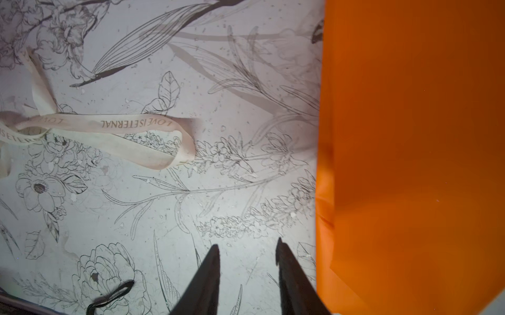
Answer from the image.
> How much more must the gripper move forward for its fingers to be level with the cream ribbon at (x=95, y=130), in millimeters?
about 168 mm
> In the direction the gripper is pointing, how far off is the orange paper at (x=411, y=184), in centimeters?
about 5.7 cm
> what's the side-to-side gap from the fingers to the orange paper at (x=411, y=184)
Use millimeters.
right: 136 mm
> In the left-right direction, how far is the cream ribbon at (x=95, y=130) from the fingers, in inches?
left: 8.0 in
